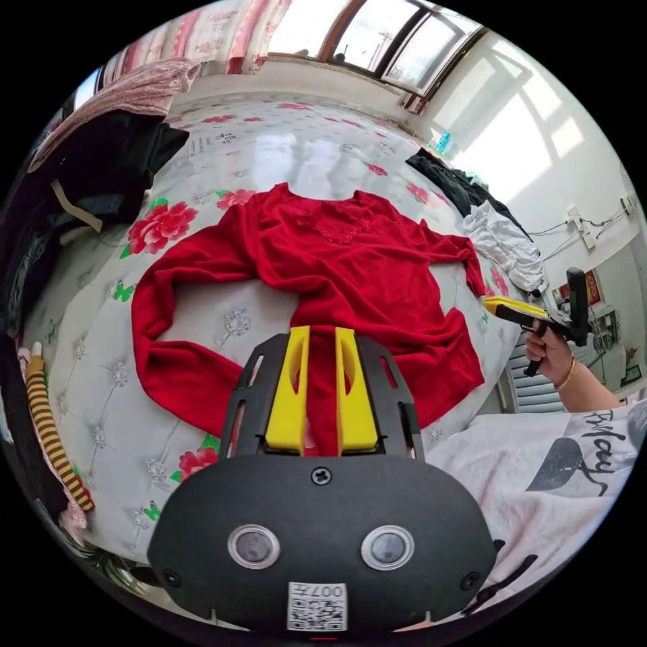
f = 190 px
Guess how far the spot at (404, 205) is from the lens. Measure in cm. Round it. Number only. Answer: 55
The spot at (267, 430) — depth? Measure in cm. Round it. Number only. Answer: 6
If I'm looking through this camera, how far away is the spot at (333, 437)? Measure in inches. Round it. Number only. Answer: 10
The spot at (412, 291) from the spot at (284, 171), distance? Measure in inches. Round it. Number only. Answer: 20
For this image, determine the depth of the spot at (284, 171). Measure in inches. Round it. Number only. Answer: 18
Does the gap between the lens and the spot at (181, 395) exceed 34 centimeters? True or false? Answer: False.
